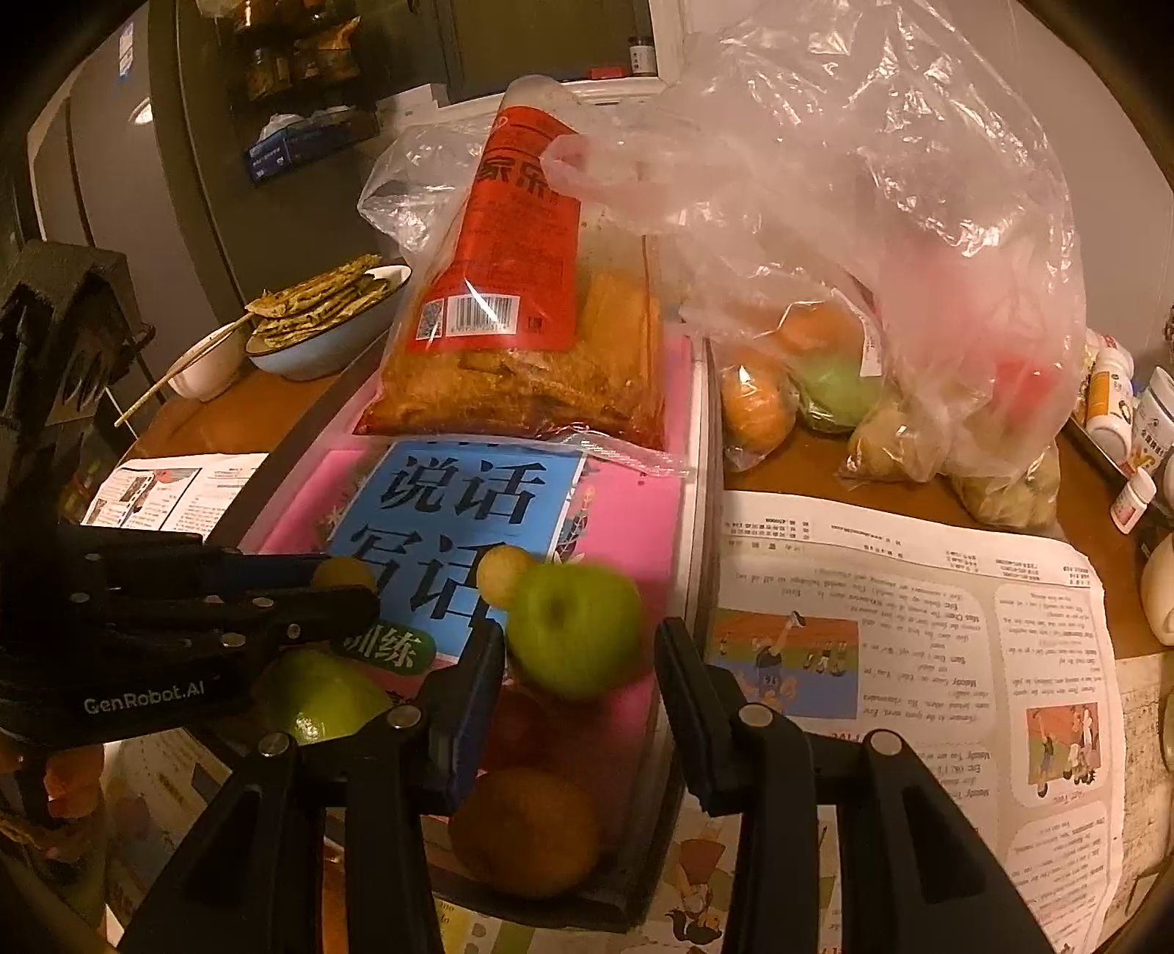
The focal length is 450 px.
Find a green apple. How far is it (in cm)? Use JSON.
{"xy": [577, 632], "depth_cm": 12.3}
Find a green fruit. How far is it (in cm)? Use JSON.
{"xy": [323, 698], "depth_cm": 10.4}
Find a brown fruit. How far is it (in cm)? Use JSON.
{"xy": [525, 830], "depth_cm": 8.1}
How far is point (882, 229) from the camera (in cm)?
11.7
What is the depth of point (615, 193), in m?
0.165
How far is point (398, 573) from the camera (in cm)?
18.0
